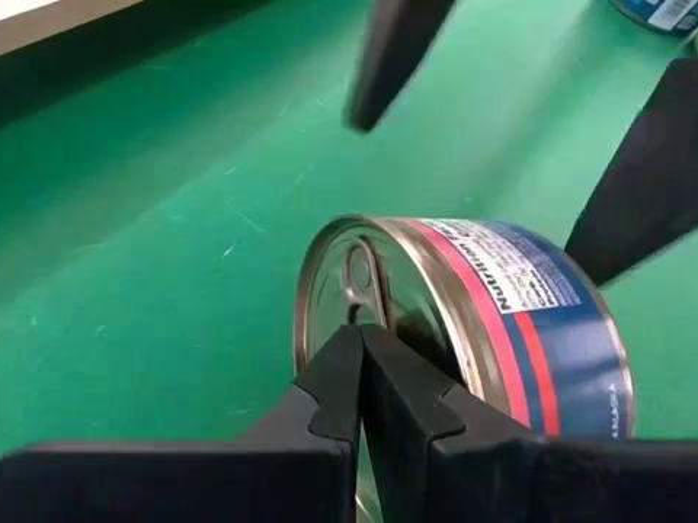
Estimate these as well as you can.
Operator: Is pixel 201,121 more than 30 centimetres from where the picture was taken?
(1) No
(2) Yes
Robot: (1) No
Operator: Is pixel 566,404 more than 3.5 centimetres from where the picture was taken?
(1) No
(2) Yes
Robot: (2) Yes
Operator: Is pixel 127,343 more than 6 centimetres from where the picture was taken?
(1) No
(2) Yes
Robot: (2) Yes
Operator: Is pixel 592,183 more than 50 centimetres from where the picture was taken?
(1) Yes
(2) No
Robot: (2) No
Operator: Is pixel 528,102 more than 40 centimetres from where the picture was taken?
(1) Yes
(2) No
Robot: (2) No
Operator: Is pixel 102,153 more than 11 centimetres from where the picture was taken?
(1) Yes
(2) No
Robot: (1) Yes
